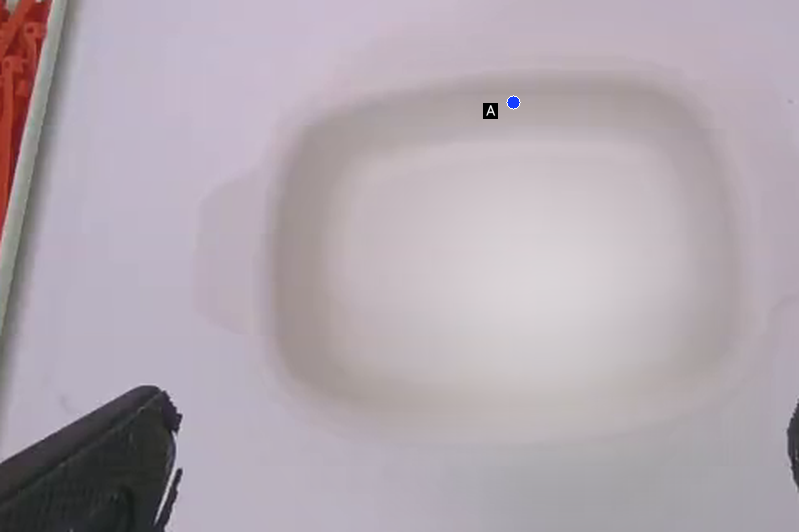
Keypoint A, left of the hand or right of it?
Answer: Right.
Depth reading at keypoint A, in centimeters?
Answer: 28.0 centimetres.
